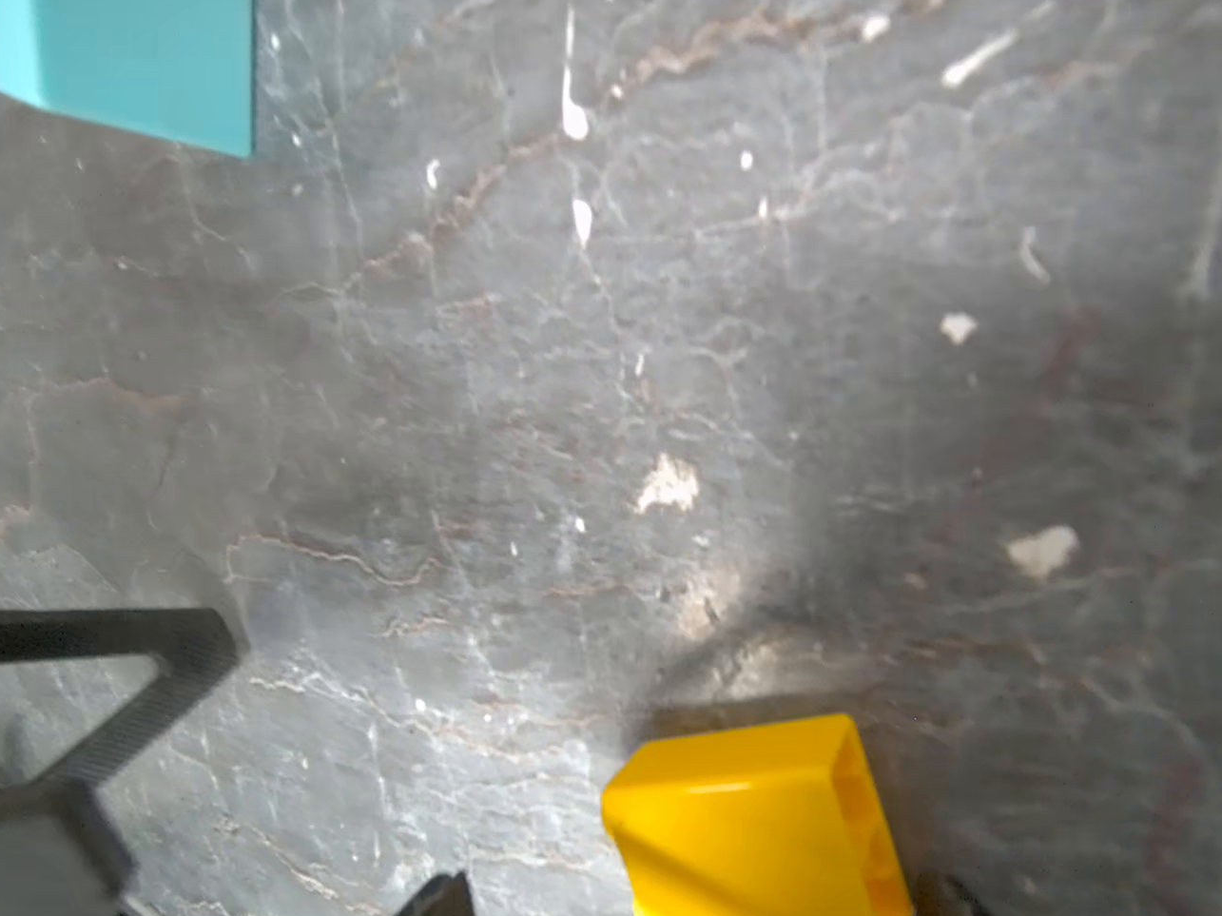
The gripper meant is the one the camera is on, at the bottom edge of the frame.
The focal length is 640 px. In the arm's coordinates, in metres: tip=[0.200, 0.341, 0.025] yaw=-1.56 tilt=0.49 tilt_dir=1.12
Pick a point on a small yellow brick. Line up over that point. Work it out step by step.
Small yellow brick: pixel (757, 859)
Where the gripper would land: (706, 904)
Offset right in the image ≈ 0.008 m
Offset up in the image ≈ 0.010 m
Image right, in the arm's axes = (cos(yaw), sin(yaw)) = (cos(-1.56), sin(-1.56)) = (0.011, -1.000)
Image up, in the arm's axes = (-sin(yaw), cos(yaw)) = (1.000, 0.011)
Move = offset right × image right + offset up × image up = 0.008 × (0.011, -1.000) + 0.010 × (1.000, 0.011) = (0.010, -0.008) m
Target = tip + move = (0.200, 0.341) + (0.010, -0.008) = (0.210, 0.333) m
Length of the move = √(0.010² + (-0.008)²) = 0.013 m
Lined up before moving (within 0.02 m)? 0.013 < 0.02, so yes
